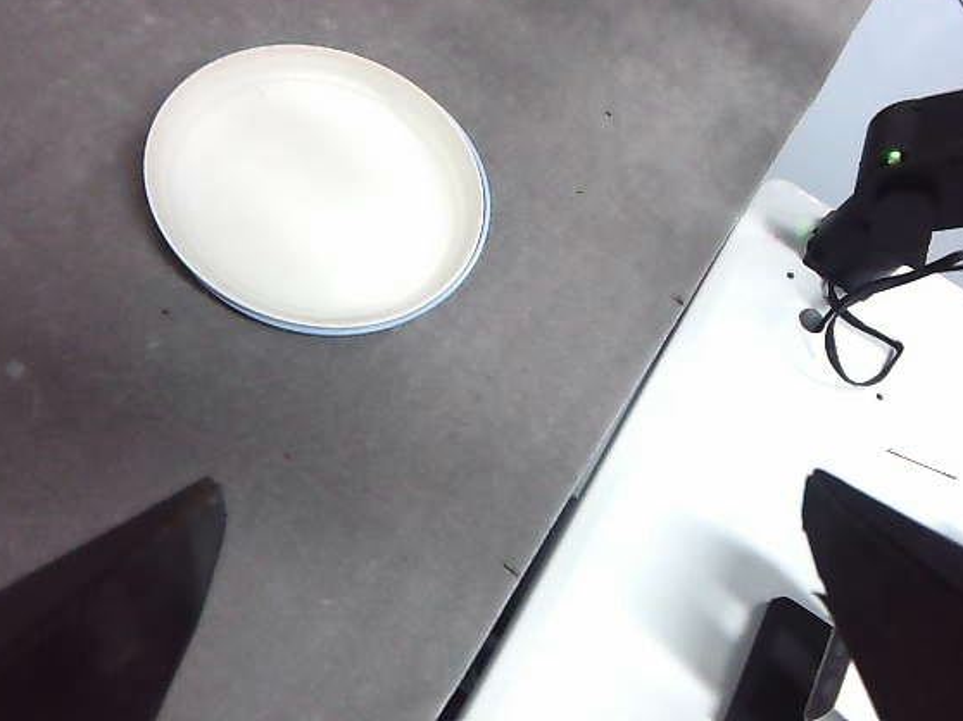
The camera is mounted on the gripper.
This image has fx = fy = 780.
What does the white plate @ (318, 190) measure across? Report lengths in inches.
8.5

